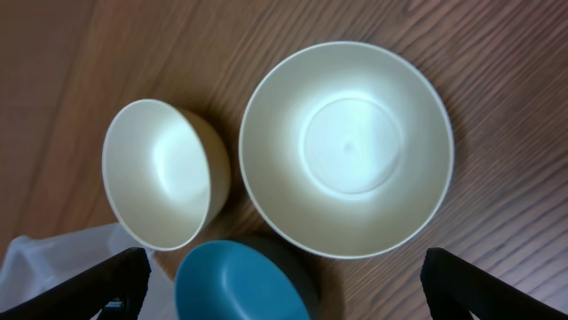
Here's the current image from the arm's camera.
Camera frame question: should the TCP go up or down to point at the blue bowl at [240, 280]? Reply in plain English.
Down, in its own frame.
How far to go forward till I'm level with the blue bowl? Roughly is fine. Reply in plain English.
Approximately 0.19m.
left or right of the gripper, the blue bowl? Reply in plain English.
Confirmed: left.
